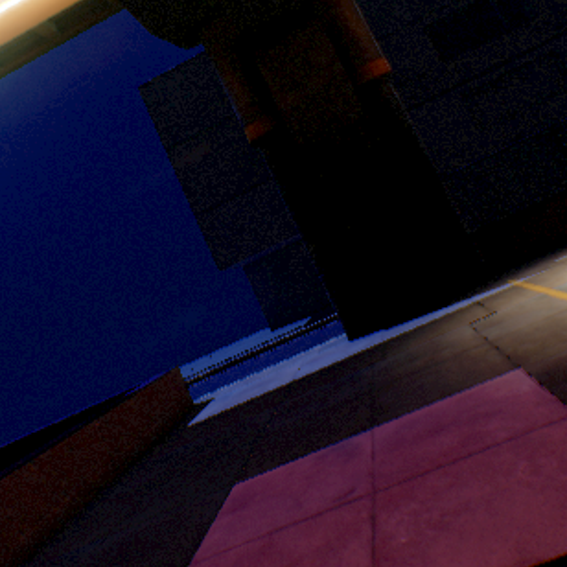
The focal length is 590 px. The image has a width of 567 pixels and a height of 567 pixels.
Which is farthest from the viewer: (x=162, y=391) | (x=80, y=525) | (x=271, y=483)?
(x=162, y=391)

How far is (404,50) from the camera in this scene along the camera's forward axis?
22.0m

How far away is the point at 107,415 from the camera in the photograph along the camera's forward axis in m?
9.93

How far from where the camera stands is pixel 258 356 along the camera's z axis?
2179 centimetres

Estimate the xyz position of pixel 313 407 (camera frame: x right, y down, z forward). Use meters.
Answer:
(0.36, 1.54, 7.99)

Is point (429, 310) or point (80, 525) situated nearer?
point (80, 525)

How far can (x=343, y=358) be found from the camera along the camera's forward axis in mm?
10684

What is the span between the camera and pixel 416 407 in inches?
237

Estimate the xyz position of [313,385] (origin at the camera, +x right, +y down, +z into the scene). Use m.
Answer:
(0.43, 1.49, 9.44)

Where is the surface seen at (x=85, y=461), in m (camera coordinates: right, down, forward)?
(-2.91, 2.51, 8.88)

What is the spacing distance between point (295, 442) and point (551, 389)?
283cm

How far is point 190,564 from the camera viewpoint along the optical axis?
4.78 m

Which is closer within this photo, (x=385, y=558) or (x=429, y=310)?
(x=385, y=558)

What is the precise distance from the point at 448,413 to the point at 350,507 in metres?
1.44

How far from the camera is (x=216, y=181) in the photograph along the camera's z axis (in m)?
23.4

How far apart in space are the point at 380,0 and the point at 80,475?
20.3m

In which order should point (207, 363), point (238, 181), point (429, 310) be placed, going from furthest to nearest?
point (207, 363) → point (238, 181) → point (429, 310)

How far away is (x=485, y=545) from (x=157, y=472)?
6.00 m

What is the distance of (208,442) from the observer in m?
8.82

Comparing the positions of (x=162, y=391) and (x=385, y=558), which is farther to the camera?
(x=162, y=391)

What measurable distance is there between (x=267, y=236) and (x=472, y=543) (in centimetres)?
2027

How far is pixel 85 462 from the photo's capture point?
29.1 feet

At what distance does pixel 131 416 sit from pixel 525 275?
7268mm
